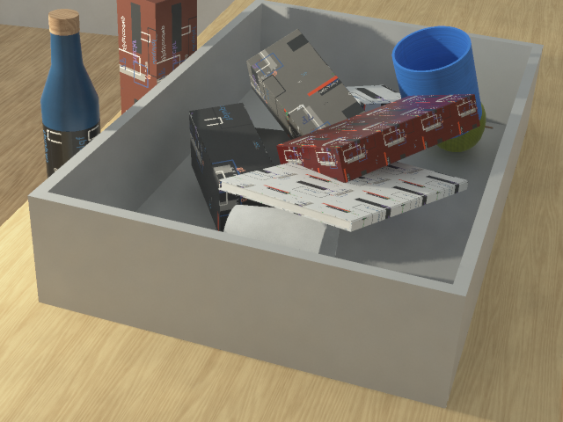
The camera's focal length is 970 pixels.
**Is the separation between the book seen at column 344, row 198 and the camera under 70 cm?
A. Yes B. No**
B. No

**What's the depth to the box seen at column 224, row 155?
A. 316.1 cm B. 180.2 cm C. 554.5 cm D. 102.7 cm**
D. 102.7 cm

**What's the distance to the surface at column 162, row 119 from the camera position?
A. 74.0 cm B. 110.2 cm**
B. 110.2 cm

